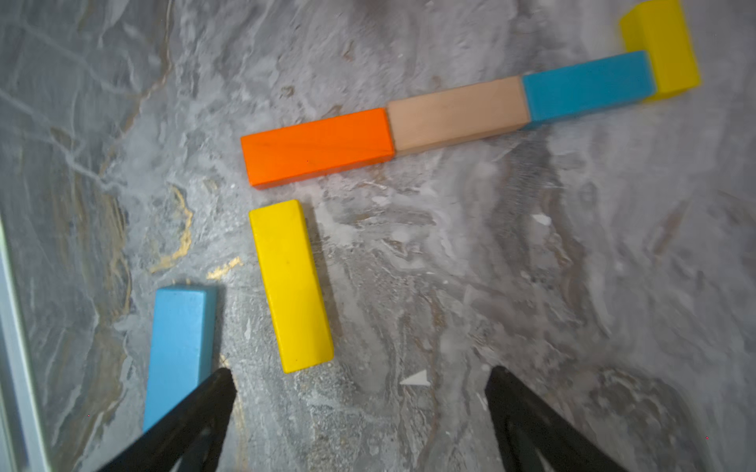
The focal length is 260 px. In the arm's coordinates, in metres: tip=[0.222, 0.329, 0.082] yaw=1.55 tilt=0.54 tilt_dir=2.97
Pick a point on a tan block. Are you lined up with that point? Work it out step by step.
Tan block: at (458, 112)
Spot straight below the gripper: (354, 326)
Gap right in the image ≈ 0.063 m
Gap up in the image ≈ 0.125 m
Image right, in the arm's axes = (cos(yaw), sin(yaw)) = (cos(1.55), sin(1.55)) = (0.021, 1.000)
Image up, in the arm's axes = (-sin(yaw), cos(yaw)) = (-1.000, 0.021)
Move = gap right × image right + gap up × image up = 0.063 × (0.021, 1.000) + 0.125 × (-1.000, 0.021) = (-0.124, 0.066) m
Goal = tip + move = (0.222, 0.329) + (-0.124, 0.066) = (0.098, 0.395) m
Distance to move = √((-0.124)² + 0.066²) = 0.140 m
Lined up (within 0.02 m)? 0.140 ≥ 0.02, so no
